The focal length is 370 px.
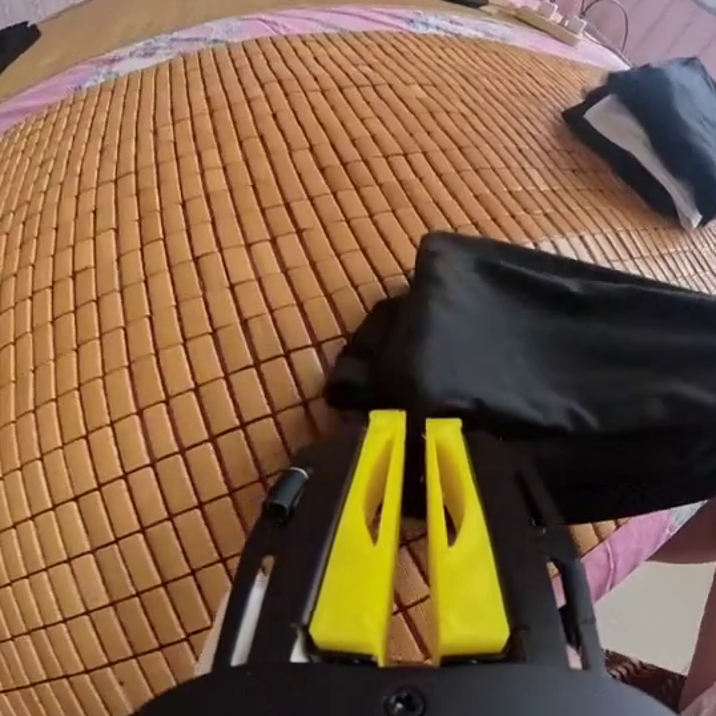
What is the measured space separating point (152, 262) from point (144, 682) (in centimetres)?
31.7

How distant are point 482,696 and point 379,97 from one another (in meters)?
0.542

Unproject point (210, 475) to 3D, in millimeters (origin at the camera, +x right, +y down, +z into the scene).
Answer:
(-99, 74, 231)

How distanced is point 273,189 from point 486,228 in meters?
0.205

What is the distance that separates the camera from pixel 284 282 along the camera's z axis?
29.6cm

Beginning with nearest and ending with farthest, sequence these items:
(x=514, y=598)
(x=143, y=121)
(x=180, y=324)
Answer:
(x=514, y=598) → (x=180, y=324) → (x=143, y=121)

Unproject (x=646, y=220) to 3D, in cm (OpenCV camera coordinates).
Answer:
(37.4, -20.1, 39.1)

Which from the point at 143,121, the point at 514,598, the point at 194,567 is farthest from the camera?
the point at 143,121

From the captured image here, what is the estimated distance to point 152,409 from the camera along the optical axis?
245 mm

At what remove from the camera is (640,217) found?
1.284ft

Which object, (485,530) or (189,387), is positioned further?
(189,387)

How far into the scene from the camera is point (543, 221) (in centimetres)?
35.5

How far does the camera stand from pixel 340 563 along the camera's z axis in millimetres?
69

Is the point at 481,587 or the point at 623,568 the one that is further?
the point at 623,568

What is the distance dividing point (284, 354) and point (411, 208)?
0.187 m

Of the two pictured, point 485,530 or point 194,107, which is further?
point 194,107

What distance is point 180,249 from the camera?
0.994ft

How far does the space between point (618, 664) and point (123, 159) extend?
0.887 meters

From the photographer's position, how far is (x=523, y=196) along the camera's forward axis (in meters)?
0.369

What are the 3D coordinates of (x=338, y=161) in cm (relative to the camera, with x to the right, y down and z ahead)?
(-2.5, -20.0, 36.1)

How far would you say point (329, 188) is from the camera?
346mm

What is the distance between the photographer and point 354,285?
0.300 meters

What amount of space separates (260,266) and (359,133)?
0.679 feet
